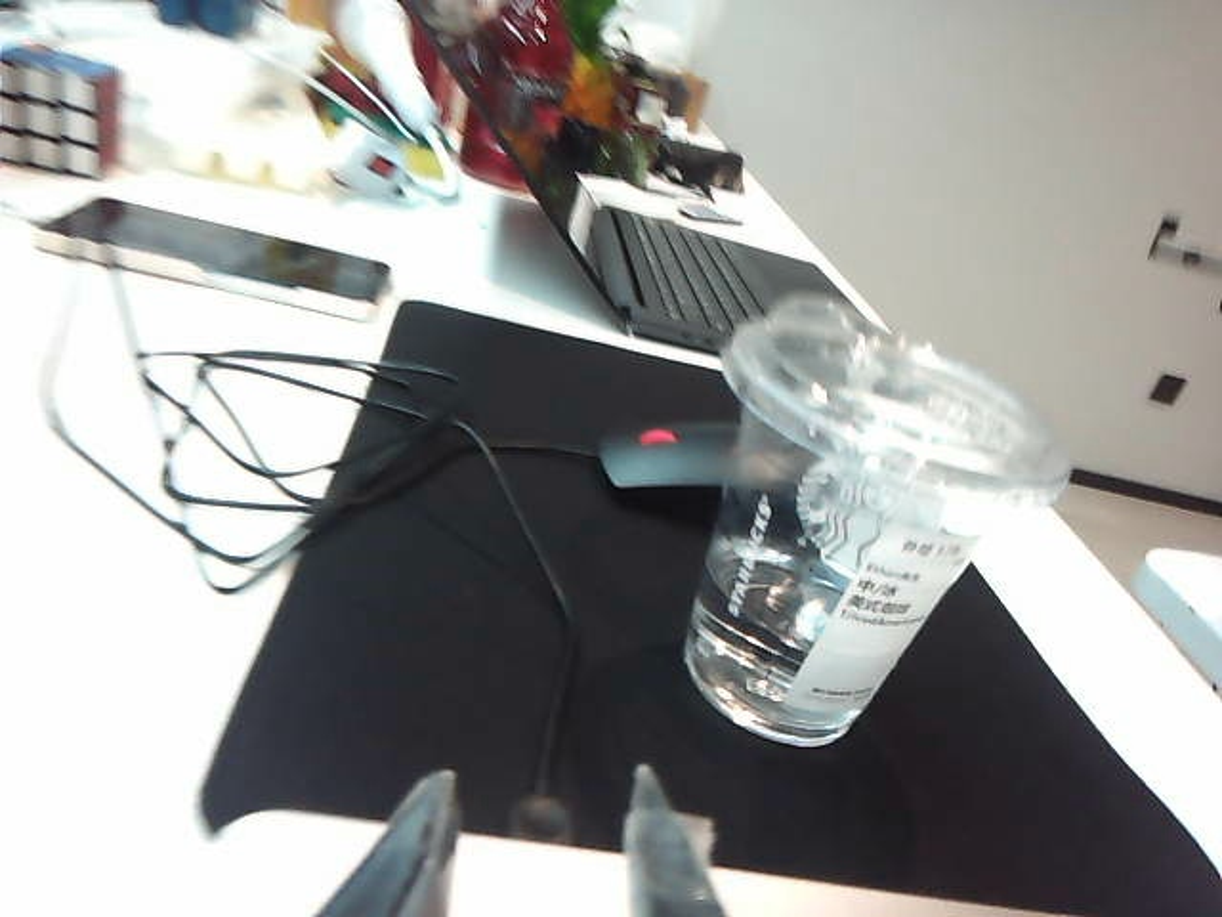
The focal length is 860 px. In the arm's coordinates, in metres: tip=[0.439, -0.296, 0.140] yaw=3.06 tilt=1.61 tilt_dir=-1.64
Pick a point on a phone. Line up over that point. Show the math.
Phone: at (212, 253)
Going straight down, the gripper lands: below the image
Gap right in the image ≈ -0.202 m
Gap up in the image ≈ 0.382 m
Image right, in the arm's axes = (cos(yaw), sin(yaw)) = (cos(3.06), sin(3.06)) = (-0.997, 0.082)
Image up, in the arm's axes = (-sin(yaw), cos(yaw)) = (-0.082, -0.997)
Move = gap right × image right + gap up × image up = -0.202 × (-0.997, 0.082) + 0.382 × (-0.082, -0.997) = (0.170, -0.397) m
Goal = tip + move = (0.439, -0.296) + (0.170, -0.397) = (0.609, -0.693) m
Distance to move = √(0.170² + (-0.397)²) = 0.432 m
Lined up before the move (within 0.02 m)? 0.432 ≥ 0.02, so no
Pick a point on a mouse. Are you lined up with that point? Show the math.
Mouse: at (659, 455)
Going straight down, the gripper lands: below the image
Gap right in the image ≈ 0.035 m
Gap up in the image ≈ 0.260 m
Image right, in the arm's axes = (cos(yaw), sin(yaw)) = (cos(3.06), sin(3.06)) = (-0.997, 0.082)
Image up, in the arm's axes = (-sin(yaw), cos(yaw)) = (-0.082, -0.997)
Move = gap right × image right + gap up × image up = 0.035 × (-0.997, 0.082) + 0.260 × (-0.082, -0.997) = (-0.056, -0.256) m
Goal = tip + move = (0.439, -0.296) + (-0.056, -0.256) = (0.383, -0.552) m
Distance to move = √((-0.056)² + (-0.256)²) = 0.262 m
Lined up (within 0.02 m)? 0.262 ≥ 0.02, so no
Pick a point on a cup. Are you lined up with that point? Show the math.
Cup: at (850, 556)
Going straight down, the gripper lands: below the image
Gap right in the image ≈ 0.072 m
Gap up in the image ≈ 0.119 m
Image right, in the arm's axes = (cos(yaw), sin(yaw)) = (cos(3.06), sin(3.06)) = (-0.997, 0.082)
Image up, in the arm's axes = (-sin(yaw), cos(yaw)) = (-0.082, -0.997)
Move = gap right × image right + gap up × image up = 0.072 × (-0.997, 0.082) + 0.119 × (-0.082, -0.997) = (-0.082, -0.113) m
Goal = tip + move = (0.439, -0.296) + (-0.082, -0.113) = (0.357, -0.409) m
Distance to move = √((-0.082)² + (-0.113)²) = 0.140 m
Lined up (within 0.02 m)? 0.140 ≥ 0.02, so no
